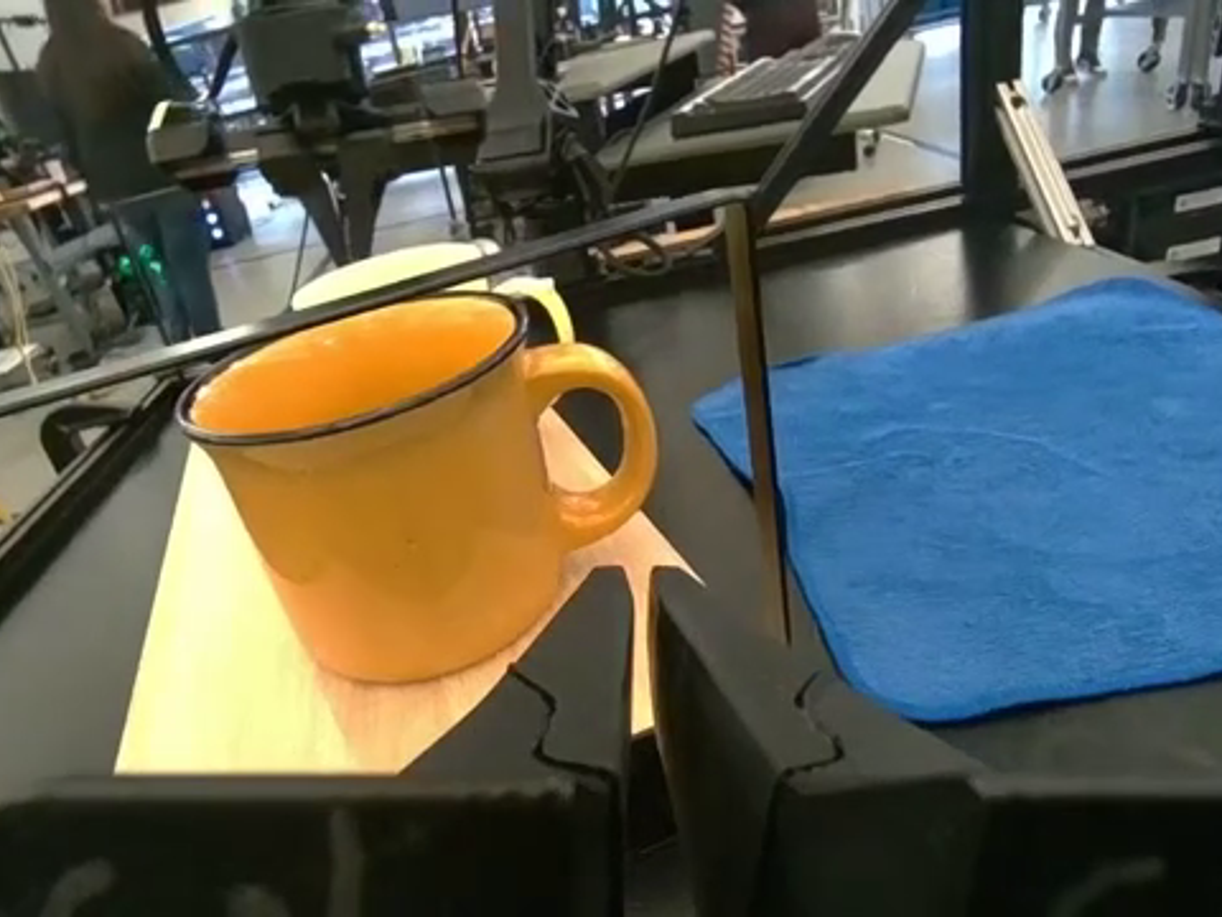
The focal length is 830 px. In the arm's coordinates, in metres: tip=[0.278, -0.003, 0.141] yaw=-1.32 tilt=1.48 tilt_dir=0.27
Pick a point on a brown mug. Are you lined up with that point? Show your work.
Brown mug: at (411, 485)
Where the gripper would land if lowered straight down: below the picture
Offset right in the picture ≈ -0.058 m
Offset up in the picture ≈ 0.109 m
Picture right, in the arm's axes = (cos(yaw), sin(yaw)) = (cos(-1.32), sin(-1.32)) = (0.248, -0.969)
Picture up, in the arm's axes = (-sin(yaw), cos(yaw)) = (0.969, 0.248)
Move = offset right × picture right + offset up × picture up = -0.058 × (0.248, -0.969) + 0.109 × (0.969, 0.248) = (0.091, 0.083) m
Goal = tip + move = (0.278, -0.003) + (0.091, 0.083) = (0.369, 0.080) m
Distance to move = √(0.091² + 0.083²) = 0.123 m
Lined up (within 0.02 m)? 0.123 ≥ 0.02, so no
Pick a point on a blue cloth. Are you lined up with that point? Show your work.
Blue cloth: at (1042, 472)
Where the gripper would land if lowered straight down: below the picture
Offset right in the picture ≈ 0.173 m
Offset up in the picture ≈ 0.228 m
Picture right, in the arm's axes = (cos(yaw), sin(yaw)) = (cos(-1.32), sin(-1.32)) = (0.248, -0.969)
Picture up, in the arm's axes = (-sin(yaw), cos(yaw)) = (0.969, 0.248)
Move = offset right × picture right + offset up × picture up = 0.173 × (0.248, -0.969) + 0.228 × (0.969, 0.248) = (0.264, -0.111) m
Goal = tip + move = (0.278, -0.003) + (0.264, -0.111) = (0.542, -0.114) m
Distance to move = √(0.264² + (-0.111)²) = 0.286 m
Lined up (within 0.02 m)? 0.286 ≥ 0.02, so no
